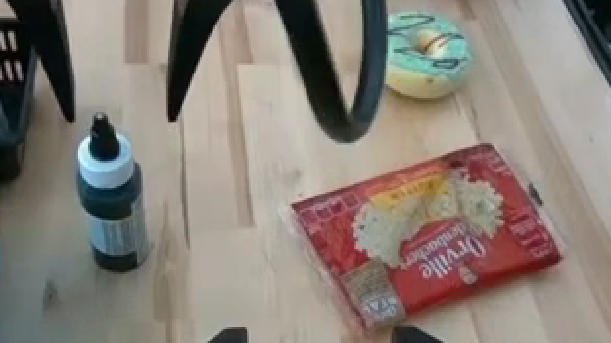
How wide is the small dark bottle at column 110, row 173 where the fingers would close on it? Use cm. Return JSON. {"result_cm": 3.1}
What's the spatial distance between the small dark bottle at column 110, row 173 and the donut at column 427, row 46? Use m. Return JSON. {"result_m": 0.296}
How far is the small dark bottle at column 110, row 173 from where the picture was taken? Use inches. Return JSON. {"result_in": 12.5}
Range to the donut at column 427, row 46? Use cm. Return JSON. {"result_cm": 49.6}
